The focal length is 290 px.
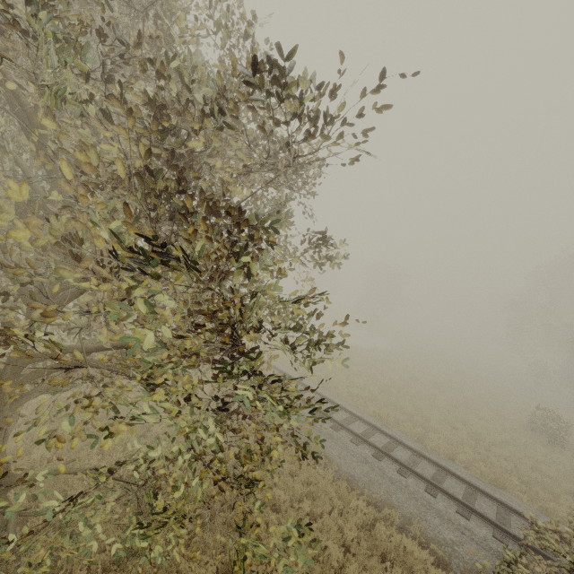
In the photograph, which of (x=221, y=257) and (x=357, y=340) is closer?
(x=221, y=257)

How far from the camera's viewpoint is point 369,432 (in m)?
12.8

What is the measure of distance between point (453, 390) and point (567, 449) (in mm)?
7253

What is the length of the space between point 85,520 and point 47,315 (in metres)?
3.10

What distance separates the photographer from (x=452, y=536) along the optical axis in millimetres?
8477

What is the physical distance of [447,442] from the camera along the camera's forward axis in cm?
1477

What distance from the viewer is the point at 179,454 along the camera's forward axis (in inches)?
178

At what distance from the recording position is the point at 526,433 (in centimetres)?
1856

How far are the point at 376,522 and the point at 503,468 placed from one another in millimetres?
8743

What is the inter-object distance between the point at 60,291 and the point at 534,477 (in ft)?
63.4

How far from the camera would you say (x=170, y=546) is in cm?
493

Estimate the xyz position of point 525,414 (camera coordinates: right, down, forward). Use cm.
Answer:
(1825, 980, 2200)

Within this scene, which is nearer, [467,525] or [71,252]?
[71,252]

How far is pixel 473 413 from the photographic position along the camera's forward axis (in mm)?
19469

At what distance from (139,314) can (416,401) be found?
66.2 ft

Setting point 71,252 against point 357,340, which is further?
point 357,340

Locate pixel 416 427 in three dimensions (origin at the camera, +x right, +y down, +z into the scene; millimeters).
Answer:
(6982, 7561, 15461)

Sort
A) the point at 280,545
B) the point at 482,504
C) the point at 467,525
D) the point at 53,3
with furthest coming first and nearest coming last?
the point at 482,504 → the point at 467,525 → the point at 280,545 → the point at 53,3

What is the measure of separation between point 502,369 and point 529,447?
27865mm

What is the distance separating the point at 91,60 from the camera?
206 cm

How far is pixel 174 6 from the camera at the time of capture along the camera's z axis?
3.94m

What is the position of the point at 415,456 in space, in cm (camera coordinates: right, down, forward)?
(529, 699, 1180)

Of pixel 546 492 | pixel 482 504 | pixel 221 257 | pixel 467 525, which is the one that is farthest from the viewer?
pixel 546 492
